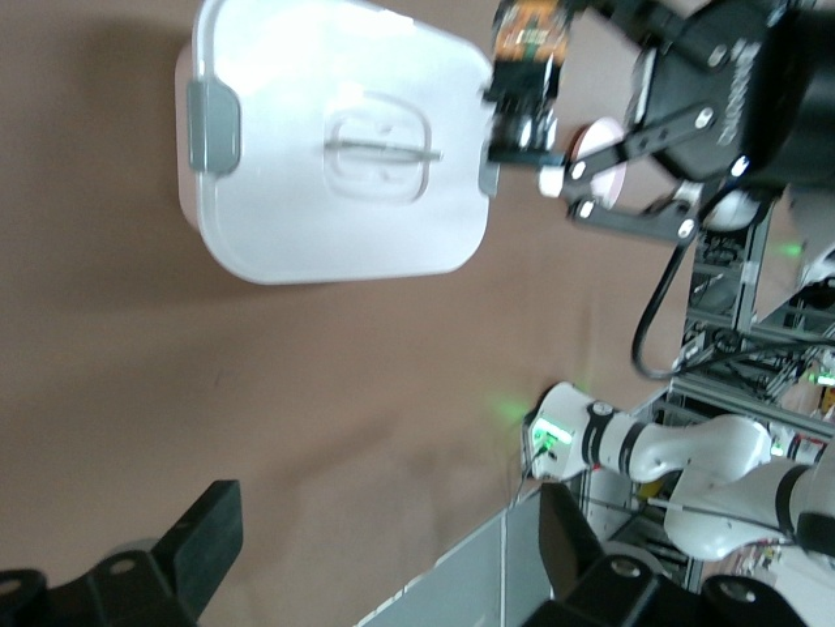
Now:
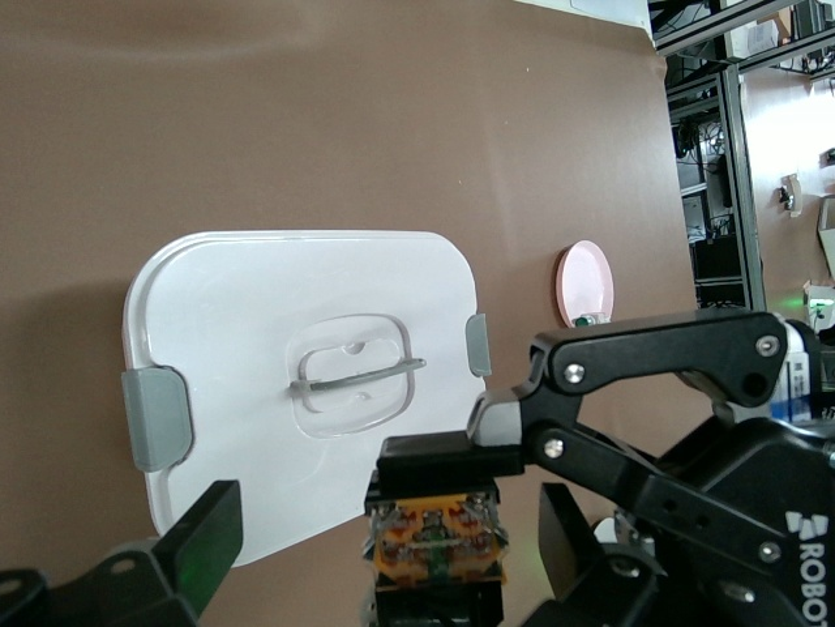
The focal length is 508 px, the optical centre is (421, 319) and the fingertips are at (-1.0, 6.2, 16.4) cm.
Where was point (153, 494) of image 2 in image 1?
[201, 199]
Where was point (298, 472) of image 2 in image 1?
[317, 220]
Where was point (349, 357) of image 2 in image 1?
[376, 134]
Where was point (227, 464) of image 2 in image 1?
[263, 189]
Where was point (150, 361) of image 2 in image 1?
[213, 76]
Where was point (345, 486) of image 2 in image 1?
[351, 249]
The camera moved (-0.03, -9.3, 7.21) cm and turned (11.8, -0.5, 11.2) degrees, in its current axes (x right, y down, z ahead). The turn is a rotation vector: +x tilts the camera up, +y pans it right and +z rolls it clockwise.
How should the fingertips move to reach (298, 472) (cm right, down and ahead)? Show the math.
Same point in image 1: (317, 220)
Lens distortion: small
Without the rotation = (317, 220) rotated by (-11.8, 0.5, -11.2) degrees = (316, 346)
Parallax in y = 346 - 472 = -126 px
Pixels from centre = 346 - 319 = 27 px
Depth = (focal length * move down - pixels from centre * move ahead) / parallax = (508 * (-9.3) - 27 * 7.21) / (-126) = (-4724.4 - 194.67) / (-126) = -4919.07 / (-126) = 39.0 cm
Right of the camera = (x - centre x) * depth / focal length = (298 - 421) * 39.0 / 508 = -9.4 cm
Down from the camera = (y - centre y) * depth / focal length = (472 - 319) * 39.0 / 508 = 11.7 cm
From the fingertips = (right, down, depth) - fingertips = (-9.4, 11.7, 39.0) - (-1.0, 6.2, 16.4) = (-8.4, 5.5, 22.6) cm
Between the fingers? no
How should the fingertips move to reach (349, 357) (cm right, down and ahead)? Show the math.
Same point in image 1: (376, 134)
Lens distortion: small
Without the rotation = (376, 134) rotated by (-11.8, 0.5, -11.2) degrees = (359, 256)
Parallax in y = 256 - 357 = -101 px
Pixels from centre = 256 - 319 = -63 px
Depth = (focal length * move down - pixels from centre * move ahead) / parallax = (508 * (-9.3) - (-63) * 7.21) / (-101) = (-4724.4 - (-454.23)) / (-101) = -4270.17 / (-101) = 42.3 cm
Right of the camera = (x - centre x) * depth / focal length = (349 - 421) * 42.3 / 508 = -6.0 cm
Down from the camera = (y - centre y) * depth / focal length = (357 - 319) * 42.3 / 508 = 3.2 cm
From the fingertips = (right, down, depth) - fingertips = (-6.0, 3.2, 42.3) - (-1.0, 6.2, 16.4) = (-5.0, -3.0, 25.9) cm
Between the fingers? no
